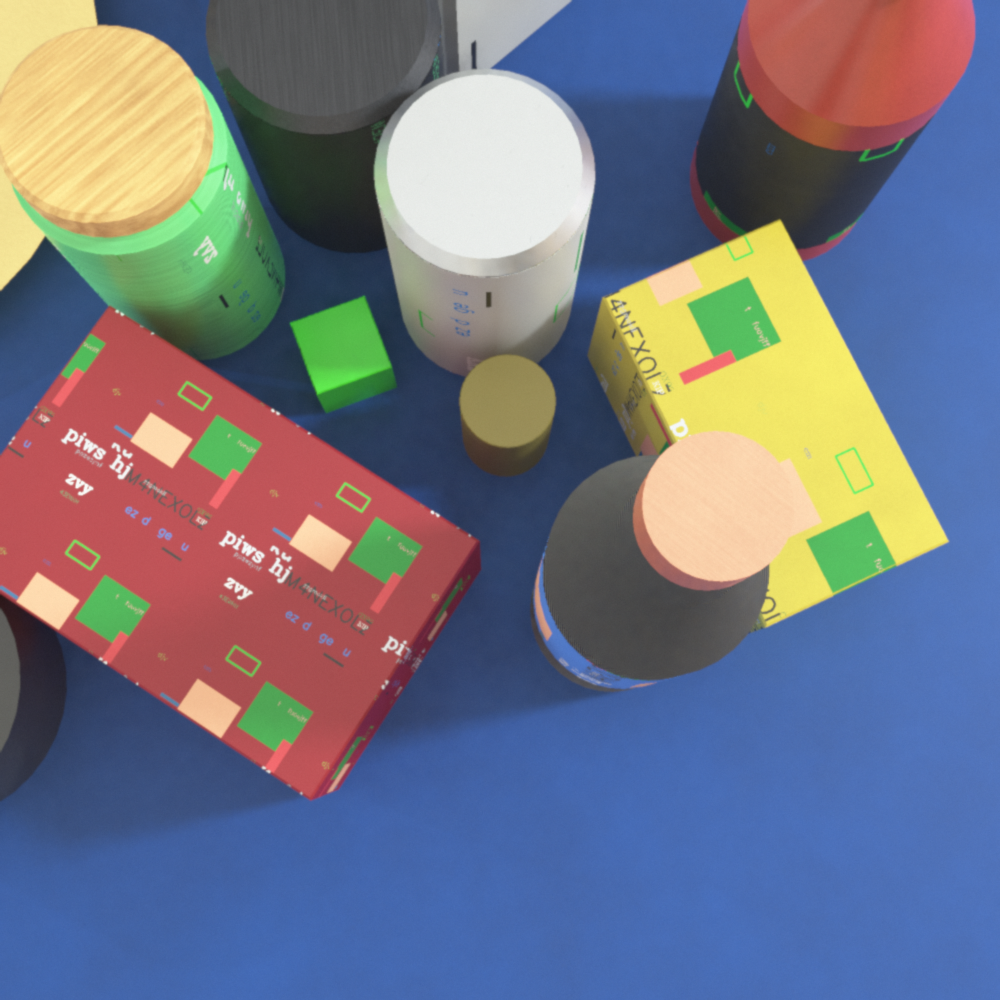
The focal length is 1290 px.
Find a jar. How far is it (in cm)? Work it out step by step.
Pixel: (141, 187)
Endpoints: (66, 258), (226, 126)
Span in pixels = √((226 − 66)² + (258 − 126)²) = 207 px
True span ≈ 6.3 cm
Distance from the camera = focal length × true span ÷ span in pixels = 1290 × 6.3 ÷ 207 = 39.3 cm
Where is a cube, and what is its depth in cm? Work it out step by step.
Pixel: (344, 354)
Endpoints: (327, 309), (361, 399)
Span in pixels = √((361 − 327)² + (399 − 309)²) = 96 px
True span ≈ 3.7 cm
Distance from the camera = focal length × true span ÷ span in pixels = 1290 × 3.7 ÷ 96 = 49.7 cm
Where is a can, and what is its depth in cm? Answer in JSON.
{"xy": [322, 101], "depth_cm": 39.8}
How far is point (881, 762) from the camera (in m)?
0.472
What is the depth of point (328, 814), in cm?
46.8
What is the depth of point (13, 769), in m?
0.446
